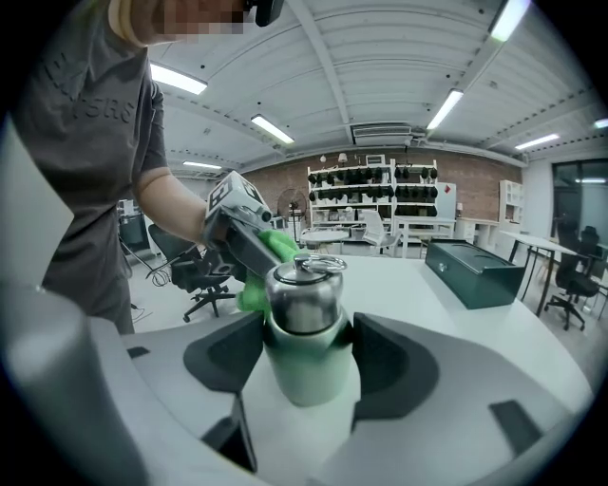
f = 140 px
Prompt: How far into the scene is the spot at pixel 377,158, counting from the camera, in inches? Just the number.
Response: 111.4

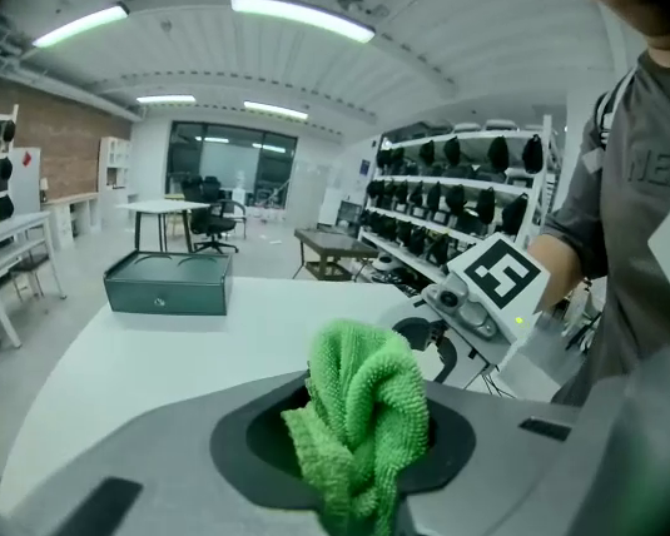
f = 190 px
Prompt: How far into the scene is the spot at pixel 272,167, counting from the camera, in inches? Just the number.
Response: 182.9

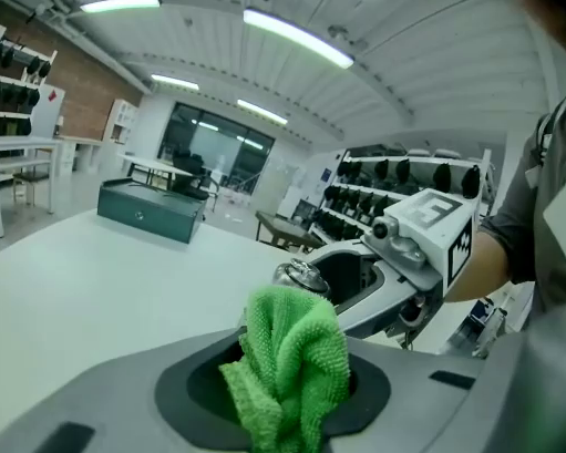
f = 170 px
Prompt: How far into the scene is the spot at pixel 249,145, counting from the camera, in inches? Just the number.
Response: 198.2

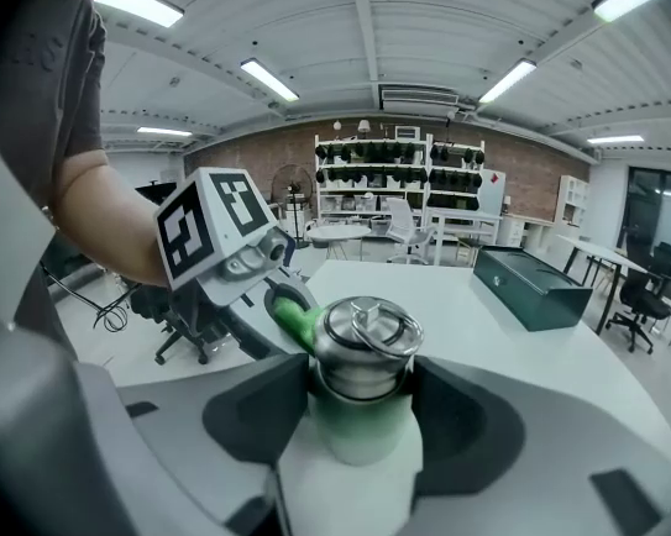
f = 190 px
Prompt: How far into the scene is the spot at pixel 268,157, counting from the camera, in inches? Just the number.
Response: 158.8

